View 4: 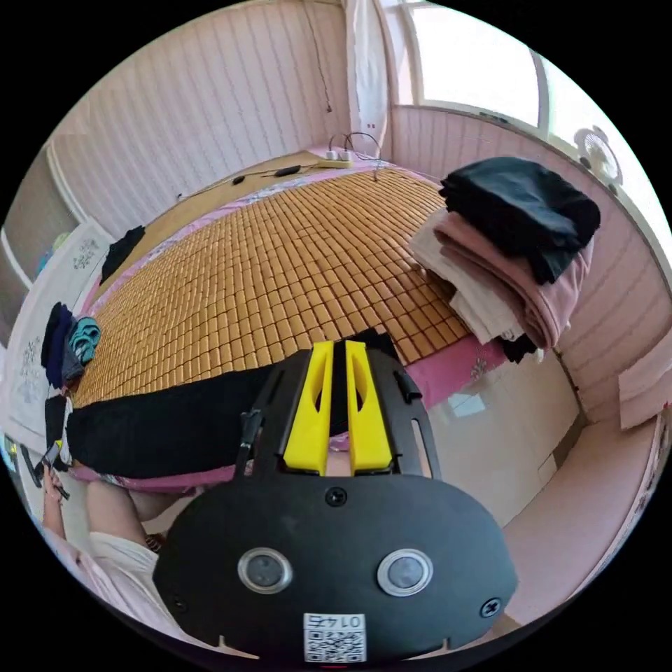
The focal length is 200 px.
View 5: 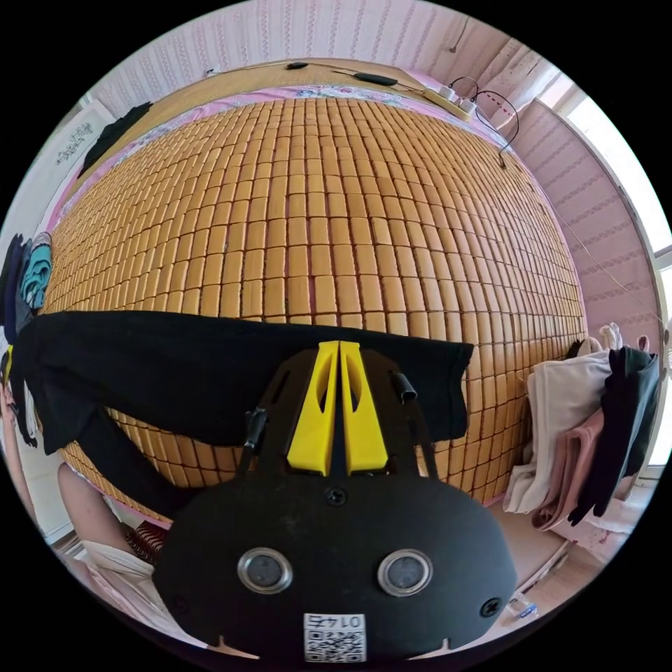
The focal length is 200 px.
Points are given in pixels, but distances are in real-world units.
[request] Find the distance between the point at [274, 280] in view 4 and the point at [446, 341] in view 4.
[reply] 14.5 inches.
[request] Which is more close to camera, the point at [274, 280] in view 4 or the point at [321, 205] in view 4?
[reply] The point at [274, 280] in view 4.
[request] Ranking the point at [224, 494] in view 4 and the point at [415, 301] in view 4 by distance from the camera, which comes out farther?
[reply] The point at [415, 301] in view 4.
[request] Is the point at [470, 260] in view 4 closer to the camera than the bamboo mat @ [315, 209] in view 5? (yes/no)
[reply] No.
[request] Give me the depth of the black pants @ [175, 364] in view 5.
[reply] 6.9 inches.
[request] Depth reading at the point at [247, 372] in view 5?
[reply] 7.3 inches.
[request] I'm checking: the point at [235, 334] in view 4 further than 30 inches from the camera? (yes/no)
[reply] No.
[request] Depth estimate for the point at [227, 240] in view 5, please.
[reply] 7.7 inches.
